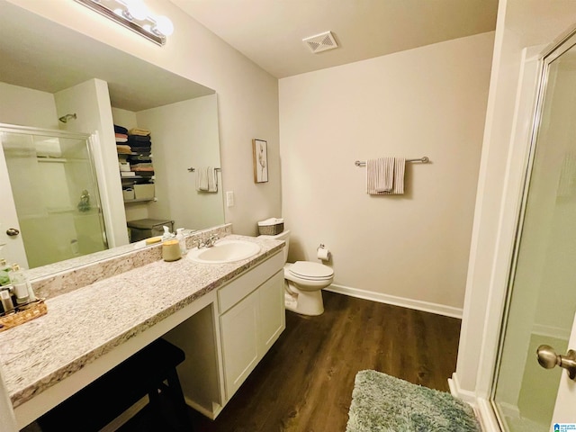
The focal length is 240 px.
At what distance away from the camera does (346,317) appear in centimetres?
215

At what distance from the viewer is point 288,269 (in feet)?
7.18

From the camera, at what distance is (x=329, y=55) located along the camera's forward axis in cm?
201

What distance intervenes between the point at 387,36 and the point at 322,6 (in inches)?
24.2

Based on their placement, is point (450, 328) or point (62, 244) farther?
point (450, 328)

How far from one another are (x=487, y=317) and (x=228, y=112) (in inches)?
82.6

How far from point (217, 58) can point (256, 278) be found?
62.7 inches

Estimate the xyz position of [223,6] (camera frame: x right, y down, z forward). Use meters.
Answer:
(-0.39, -1.26, 1.44)

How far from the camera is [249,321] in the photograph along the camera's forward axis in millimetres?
1394

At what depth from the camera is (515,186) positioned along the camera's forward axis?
1.09 metres

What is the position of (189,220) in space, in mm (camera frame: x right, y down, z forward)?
(-699, 35, 1694)

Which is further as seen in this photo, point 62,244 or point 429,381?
point 429,381

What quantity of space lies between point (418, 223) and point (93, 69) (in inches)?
96.6

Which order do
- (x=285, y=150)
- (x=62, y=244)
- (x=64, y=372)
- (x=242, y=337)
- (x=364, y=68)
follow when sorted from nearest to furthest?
(x=64, y=372), (x=62, y=244), (x=242, y=337), (x=364, y=68), (x=285, y=150)

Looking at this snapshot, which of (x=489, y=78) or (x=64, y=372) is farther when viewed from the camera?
(x=489, y=78)

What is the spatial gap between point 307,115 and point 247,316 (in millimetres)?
1960

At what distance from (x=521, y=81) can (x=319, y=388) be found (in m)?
1.86

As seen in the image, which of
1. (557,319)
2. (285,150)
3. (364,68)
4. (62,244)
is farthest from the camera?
(285,150)

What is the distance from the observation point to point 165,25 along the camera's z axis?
1.31 m

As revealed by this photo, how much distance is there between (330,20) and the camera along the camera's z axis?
1574mm

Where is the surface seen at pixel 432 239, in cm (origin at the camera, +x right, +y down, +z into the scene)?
(128, 21, 211)

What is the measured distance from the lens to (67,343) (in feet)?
2.30

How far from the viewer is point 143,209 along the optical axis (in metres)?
1.42
